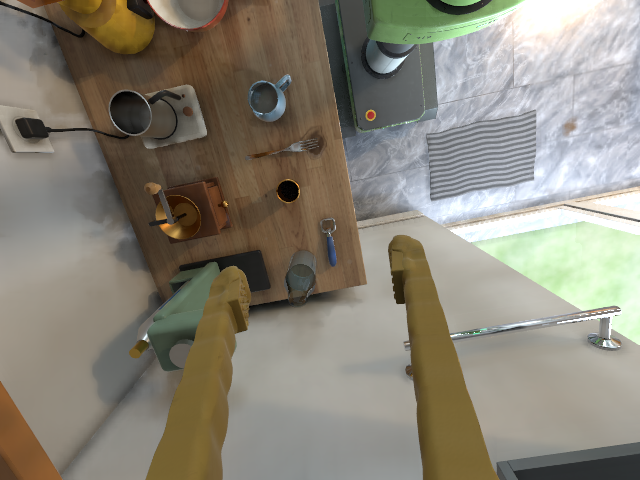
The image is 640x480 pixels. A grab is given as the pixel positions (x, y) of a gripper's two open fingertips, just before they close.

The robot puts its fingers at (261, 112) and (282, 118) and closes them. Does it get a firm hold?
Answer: No

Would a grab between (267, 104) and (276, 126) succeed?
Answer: Yes

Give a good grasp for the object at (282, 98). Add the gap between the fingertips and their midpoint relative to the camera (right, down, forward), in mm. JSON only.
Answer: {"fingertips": [[271, 81], [275, 121]], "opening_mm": 84, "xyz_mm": [-105, -312, 656]}

